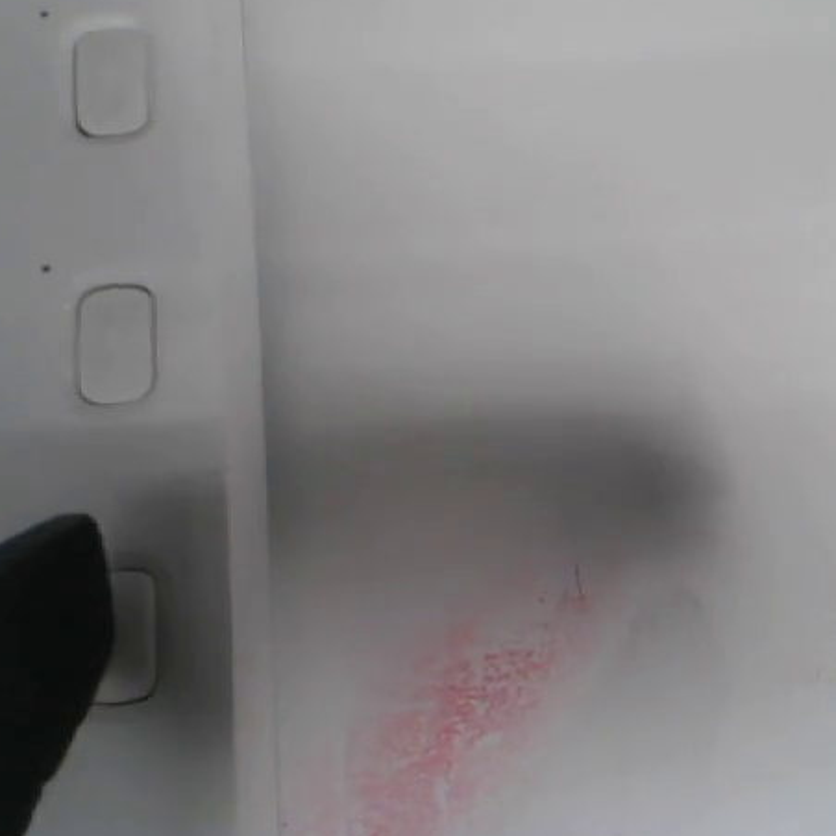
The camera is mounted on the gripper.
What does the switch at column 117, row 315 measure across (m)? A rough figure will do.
0.01 m
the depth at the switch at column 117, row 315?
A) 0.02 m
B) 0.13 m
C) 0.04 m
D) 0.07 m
B
